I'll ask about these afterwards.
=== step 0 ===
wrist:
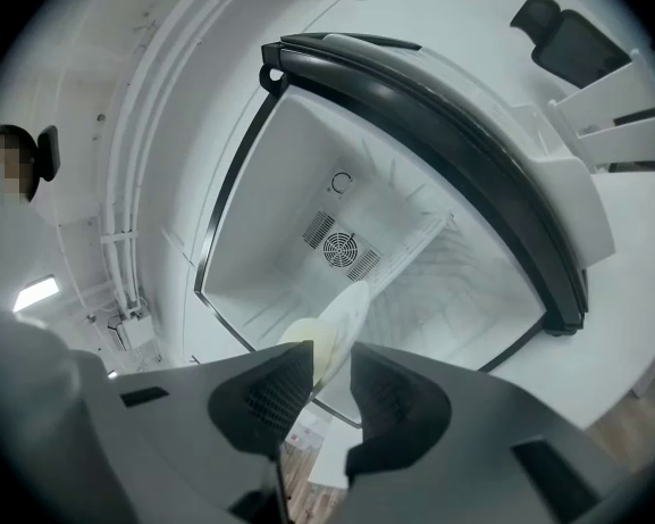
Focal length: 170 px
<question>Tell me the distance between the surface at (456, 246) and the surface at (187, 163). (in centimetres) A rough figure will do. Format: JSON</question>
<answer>{"result_cm": 188}</answer>
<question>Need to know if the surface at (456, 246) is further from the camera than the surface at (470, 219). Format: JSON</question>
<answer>{"result": true}</answer>
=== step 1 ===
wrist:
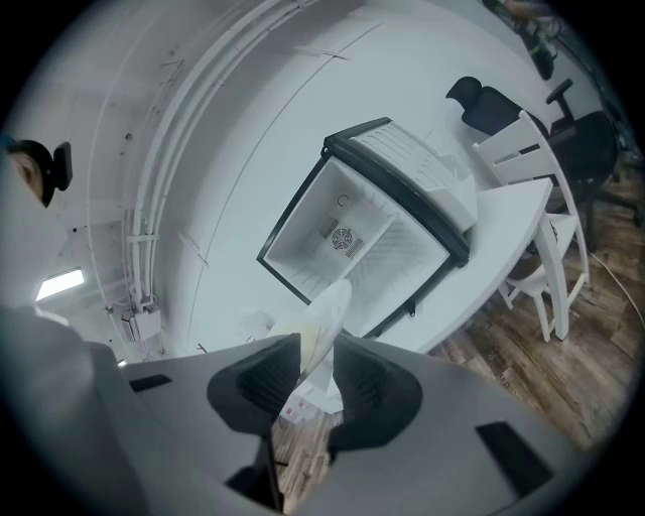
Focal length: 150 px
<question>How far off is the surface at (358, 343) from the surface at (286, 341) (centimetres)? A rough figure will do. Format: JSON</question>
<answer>{"result_cm": 5}</answer>
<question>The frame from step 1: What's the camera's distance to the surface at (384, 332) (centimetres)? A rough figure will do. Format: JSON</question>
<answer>{"result_cm": 44}</answer>
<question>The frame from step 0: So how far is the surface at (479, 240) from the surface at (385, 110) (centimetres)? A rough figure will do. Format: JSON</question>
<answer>{"result_cm": 16}</answer>
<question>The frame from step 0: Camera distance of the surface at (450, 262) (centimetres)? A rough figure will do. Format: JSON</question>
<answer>{"result_cm": 32}</answer>
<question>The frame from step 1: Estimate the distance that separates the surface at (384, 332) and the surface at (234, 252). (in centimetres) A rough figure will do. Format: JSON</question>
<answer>{"result_cm": 141}</answer>
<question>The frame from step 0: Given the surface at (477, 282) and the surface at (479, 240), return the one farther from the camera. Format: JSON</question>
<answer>{"result": "surface at (477, 282)"}</answer>
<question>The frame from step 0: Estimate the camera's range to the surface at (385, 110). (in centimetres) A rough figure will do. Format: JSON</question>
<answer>{"result_cm": 10}</answer>
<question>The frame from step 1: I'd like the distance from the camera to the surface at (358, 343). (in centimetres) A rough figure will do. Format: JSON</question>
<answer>{"result_cm": 9}</answer>
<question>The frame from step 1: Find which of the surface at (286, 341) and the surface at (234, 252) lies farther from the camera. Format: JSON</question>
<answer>{"result": "surface at (234, 252)"}</answer>
